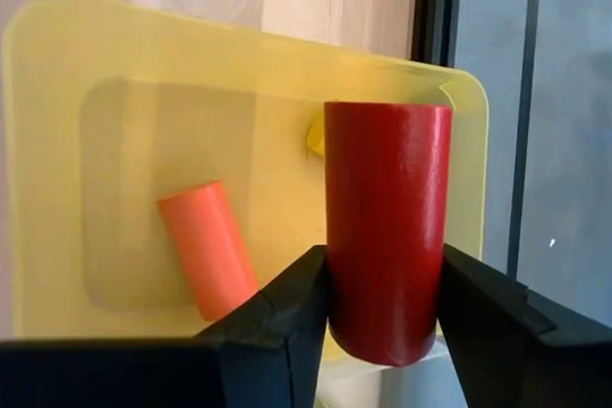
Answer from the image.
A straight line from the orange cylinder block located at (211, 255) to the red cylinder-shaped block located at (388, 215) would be 10.6 cm long.
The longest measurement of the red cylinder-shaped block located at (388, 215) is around 6.0 cm.
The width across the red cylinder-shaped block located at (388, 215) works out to 2.8 cm.
